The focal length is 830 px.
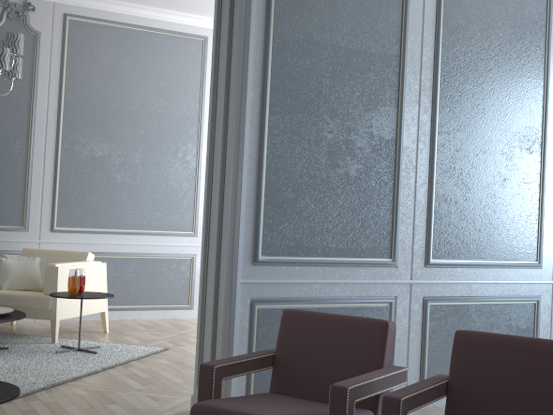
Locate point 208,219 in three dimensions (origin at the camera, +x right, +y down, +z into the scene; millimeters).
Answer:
(-326, 58, 4061)

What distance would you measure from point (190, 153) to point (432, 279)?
373 centimetres

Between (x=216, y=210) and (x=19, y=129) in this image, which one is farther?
(x=19, y=129)

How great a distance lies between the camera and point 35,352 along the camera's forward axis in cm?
553

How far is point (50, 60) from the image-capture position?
279 inches

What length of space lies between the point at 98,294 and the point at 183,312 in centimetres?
199

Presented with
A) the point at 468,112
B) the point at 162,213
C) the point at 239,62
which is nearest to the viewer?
the point at 239,62

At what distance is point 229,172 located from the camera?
12.7 ft

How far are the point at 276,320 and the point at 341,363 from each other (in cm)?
104

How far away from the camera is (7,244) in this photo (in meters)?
6.95

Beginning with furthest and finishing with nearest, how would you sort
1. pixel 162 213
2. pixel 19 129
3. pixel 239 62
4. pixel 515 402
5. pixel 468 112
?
pixel 162 213, pixel 19 129, pixel 468 112, pixel 239 62, pixel 515 402

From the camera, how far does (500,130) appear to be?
15.0 ft

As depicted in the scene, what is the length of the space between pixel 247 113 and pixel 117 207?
12.2ft

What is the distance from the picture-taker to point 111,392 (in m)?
4.48

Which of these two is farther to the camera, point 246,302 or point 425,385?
point 246,302

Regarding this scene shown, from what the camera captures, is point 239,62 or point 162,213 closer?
point 239,62

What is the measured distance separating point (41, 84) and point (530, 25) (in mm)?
4145

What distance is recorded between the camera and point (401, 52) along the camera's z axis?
14.0ft

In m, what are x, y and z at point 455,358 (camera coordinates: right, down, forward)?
(0.59, 0.50, 2.71)

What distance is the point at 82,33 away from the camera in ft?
23.6

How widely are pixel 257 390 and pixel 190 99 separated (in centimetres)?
419

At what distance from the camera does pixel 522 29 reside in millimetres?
4646

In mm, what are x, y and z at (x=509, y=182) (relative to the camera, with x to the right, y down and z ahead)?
(1318, -143, 4619)
